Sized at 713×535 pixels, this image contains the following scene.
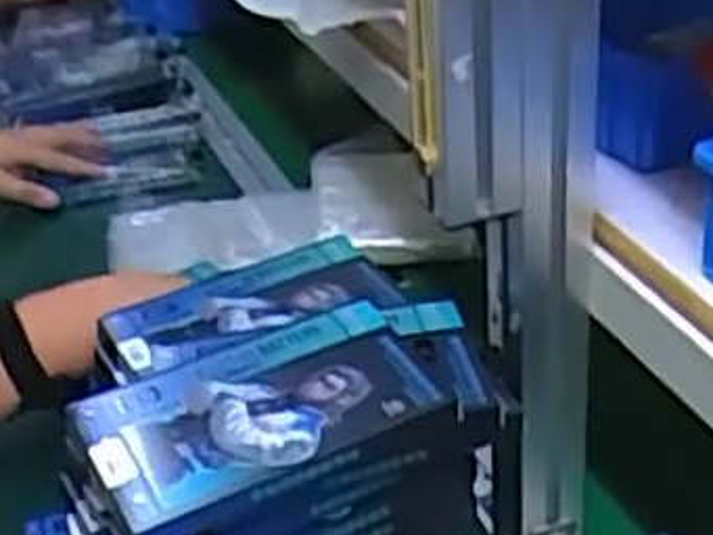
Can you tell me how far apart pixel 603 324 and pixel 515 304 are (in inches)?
2.07

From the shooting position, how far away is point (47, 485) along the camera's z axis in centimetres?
82.8

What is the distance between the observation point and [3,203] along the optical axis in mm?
1148

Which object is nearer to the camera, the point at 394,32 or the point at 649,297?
the point at 649,297

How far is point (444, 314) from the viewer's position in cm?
68.9

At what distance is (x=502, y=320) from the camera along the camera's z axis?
0.689 meters

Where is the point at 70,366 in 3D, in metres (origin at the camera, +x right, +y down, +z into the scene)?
(-0.182, 0.063, 0.814)

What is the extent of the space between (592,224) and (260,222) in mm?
507

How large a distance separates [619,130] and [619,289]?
0.337 feet

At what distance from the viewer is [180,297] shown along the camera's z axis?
733mm

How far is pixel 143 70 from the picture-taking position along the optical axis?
123.1 cm

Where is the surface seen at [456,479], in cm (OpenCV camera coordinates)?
(5.3, 11.3, 68.6)

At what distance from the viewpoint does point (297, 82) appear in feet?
4.456

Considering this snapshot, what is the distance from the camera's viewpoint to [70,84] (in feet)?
3.978

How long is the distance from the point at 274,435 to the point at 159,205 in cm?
57.5

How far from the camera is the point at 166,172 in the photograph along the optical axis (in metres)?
1.180

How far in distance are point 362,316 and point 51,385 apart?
10.09 inches

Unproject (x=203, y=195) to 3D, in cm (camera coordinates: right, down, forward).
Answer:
(-13.7, -6.4, 115.3)

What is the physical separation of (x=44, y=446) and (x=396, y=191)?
40.2cm
